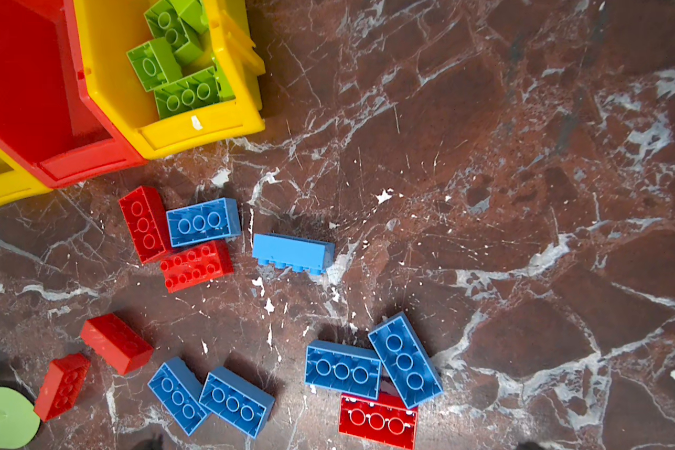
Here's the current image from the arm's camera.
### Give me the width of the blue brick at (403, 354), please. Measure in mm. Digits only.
35

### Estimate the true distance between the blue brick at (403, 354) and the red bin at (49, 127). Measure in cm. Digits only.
39.6

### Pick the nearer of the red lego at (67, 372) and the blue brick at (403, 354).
blue brick

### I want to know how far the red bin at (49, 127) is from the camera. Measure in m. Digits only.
0.354

